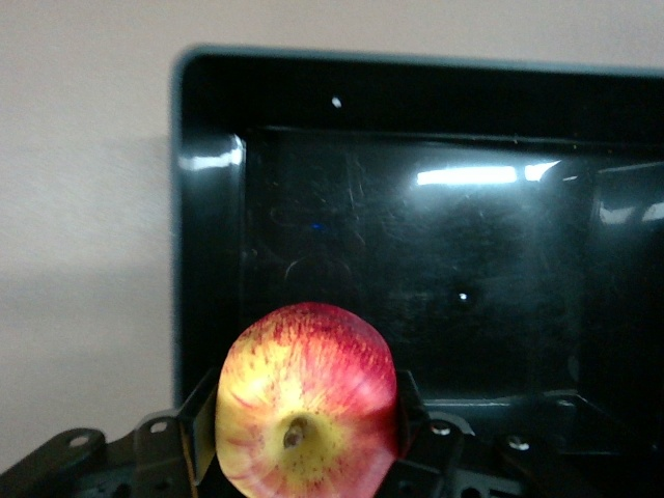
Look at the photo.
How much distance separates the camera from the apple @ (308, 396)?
Roughly 12.7 cm from the viewpoint.

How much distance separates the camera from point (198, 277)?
Roughly 18.9 cm from the viewpoint.

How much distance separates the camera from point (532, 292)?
Roughly 27.3 cm from the viewpoint.

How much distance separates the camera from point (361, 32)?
Roughly 25.8 cm from the viewpoint.

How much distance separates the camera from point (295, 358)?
Roughly 13.1 cm from the viewpoint.

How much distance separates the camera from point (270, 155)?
Roughly 26.0 cm from the viewpoint.

